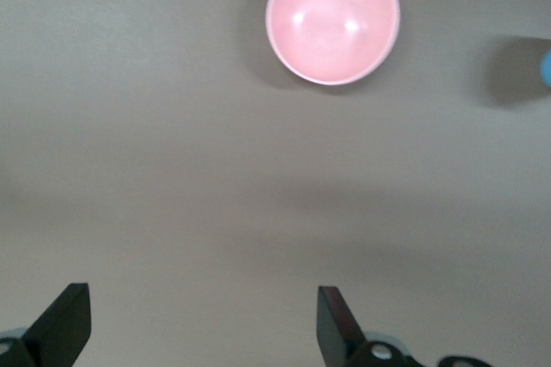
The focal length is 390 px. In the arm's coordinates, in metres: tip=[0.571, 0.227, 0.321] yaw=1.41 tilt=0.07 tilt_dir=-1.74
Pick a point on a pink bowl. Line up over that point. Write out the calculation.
Pink bowl: at (333, 16)
Where the gripper would land: (240, 170)
Gap right in the picture ~ 0.108 m
Gap up in the picture ~ 0.182 m
Picture right, in the arm's axes = (cos(yaw), sin(yaw)) = (cos(1.41), sin(1.41)) = (0.160, 0.987)
Picture up, in the arm's axes = (-sin(yaw), cos(yaw)) = (-0.987, 0.160)
Move = gap right * picture right + gap up * picture up = 0.108 * (0.160, 0.987) + 0.182 * (-0.987, 0.160) = (-0.162, 0.136) m
New position = tip + move = (0.571, 0.227) + (-0.162, 0.136) = (0.409, 0.363) m
Length of the move = sqrt((-0.162)**2 + 0.136**2) = 0.212 m
Lined up already (within 0.02 m)? 0.212 >= 0.02, so no
